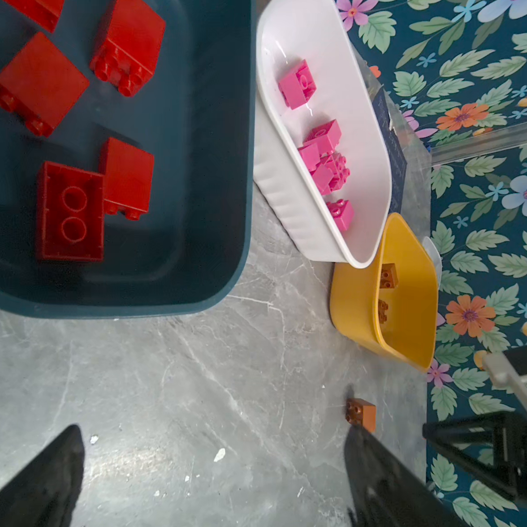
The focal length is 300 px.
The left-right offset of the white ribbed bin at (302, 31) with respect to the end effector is 8.3 cm right.
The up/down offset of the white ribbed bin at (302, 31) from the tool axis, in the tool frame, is 15.4 cm up.
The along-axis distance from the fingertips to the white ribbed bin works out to 32.0 cm.
